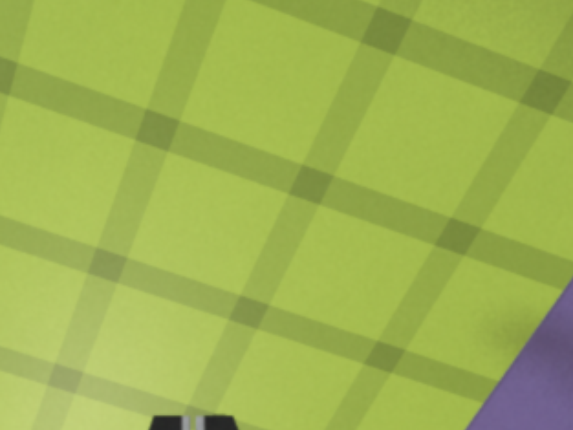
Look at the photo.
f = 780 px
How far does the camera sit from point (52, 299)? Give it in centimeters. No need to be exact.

20

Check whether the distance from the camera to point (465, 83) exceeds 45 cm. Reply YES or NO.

NO

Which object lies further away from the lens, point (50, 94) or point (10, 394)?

point (10, 394)

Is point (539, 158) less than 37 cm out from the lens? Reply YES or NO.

YES

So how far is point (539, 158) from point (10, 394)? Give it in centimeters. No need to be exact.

15

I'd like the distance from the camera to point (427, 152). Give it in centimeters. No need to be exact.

19

